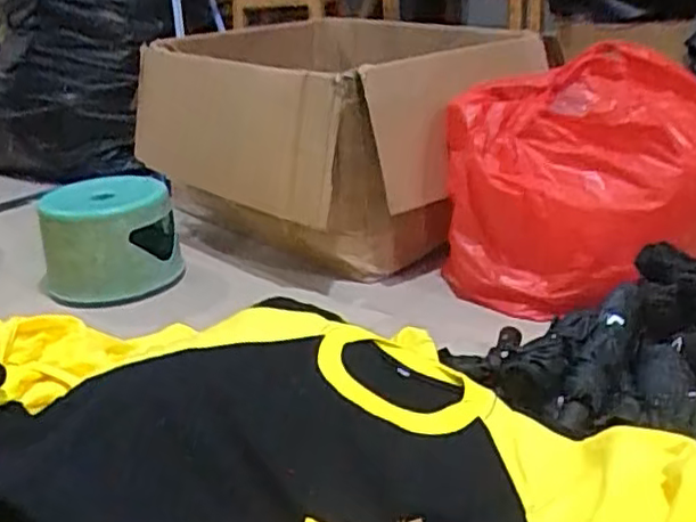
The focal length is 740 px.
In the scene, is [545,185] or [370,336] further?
[545,185]

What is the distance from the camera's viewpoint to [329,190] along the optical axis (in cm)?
124.7

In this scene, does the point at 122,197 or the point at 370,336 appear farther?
the point at 122,197

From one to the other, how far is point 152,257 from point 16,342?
0.41 metres

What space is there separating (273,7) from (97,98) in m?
0.47

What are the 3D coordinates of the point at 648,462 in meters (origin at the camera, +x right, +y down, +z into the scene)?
(0.225, 0.150, 0.552)

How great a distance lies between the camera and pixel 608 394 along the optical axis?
0.81 m

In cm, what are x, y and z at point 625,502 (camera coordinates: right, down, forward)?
(19.9, 17.3, 52.9)

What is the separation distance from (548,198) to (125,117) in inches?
39.93

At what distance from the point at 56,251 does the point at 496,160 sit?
75.0 centimetres

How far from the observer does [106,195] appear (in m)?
1.30

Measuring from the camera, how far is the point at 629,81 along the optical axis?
3.708 feet

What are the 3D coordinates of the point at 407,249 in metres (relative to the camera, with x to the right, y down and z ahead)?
(0.104, -0.021, 1.298)

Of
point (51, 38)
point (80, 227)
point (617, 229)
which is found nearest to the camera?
point (617, 229)

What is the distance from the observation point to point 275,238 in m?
1.42

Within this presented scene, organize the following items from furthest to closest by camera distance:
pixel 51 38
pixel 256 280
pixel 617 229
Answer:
pixel 51 38
pixel 256 280
pixel 617 229

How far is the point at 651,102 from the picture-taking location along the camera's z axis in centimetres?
116.4

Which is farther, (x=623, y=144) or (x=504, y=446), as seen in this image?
(x=623, y=144)

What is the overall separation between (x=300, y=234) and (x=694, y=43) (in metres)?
1.18

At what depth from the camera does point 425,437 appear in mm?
679

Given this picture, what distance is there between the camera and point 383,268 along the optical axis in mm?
1344

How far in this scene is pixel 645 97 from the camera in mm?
1156

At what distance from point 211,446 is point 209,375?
72 millimetres
